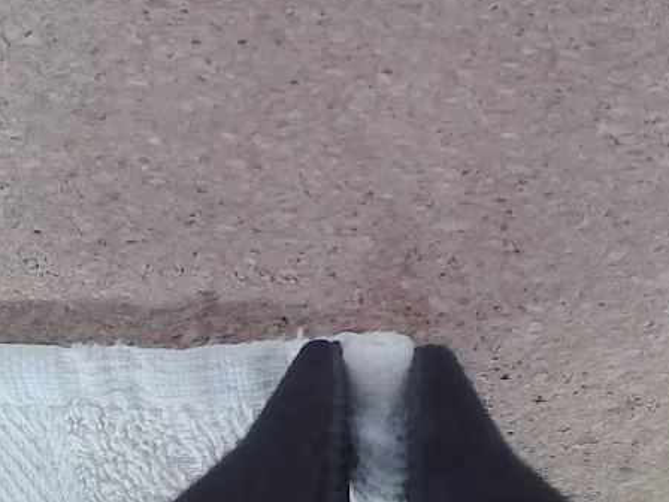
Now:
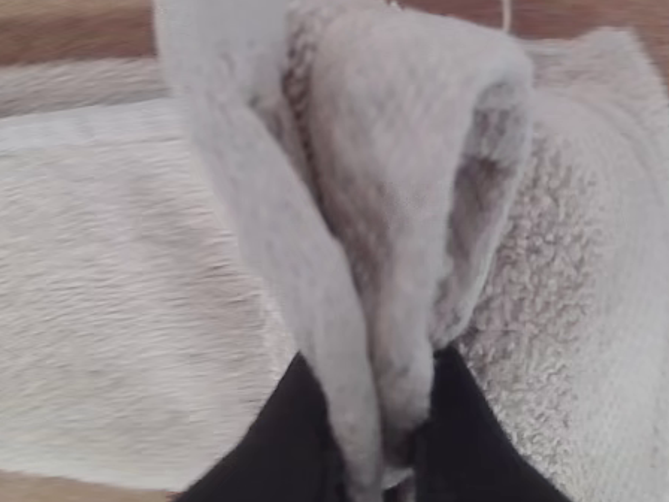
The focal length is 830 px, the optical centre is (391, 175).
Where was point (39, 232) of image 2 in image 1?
out of view
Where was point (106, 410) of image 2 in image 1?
out of view
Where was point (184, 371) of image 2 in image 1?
out of view
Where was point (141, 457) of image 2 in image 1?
out of view
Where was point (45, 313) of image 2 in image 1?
out of view
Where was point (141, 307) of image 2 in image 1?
out of view
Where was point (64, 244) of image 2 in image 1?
out of view
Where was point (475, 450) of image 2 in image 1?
on the gripper
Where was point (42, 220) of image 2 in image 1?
out of view
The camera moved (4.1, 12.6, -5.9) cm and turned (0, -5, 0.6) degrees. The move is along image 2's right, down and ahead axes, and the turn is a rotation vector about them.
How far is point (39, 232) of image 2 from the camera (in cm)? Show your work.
Match in image 1: out of view, so can't triangulate
Depth ≈ 15.7 cm
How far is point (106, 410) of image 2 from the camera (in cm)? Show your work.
Match in image 1: out of view, so can't triangulate
Depth ≈ 15.7 cm
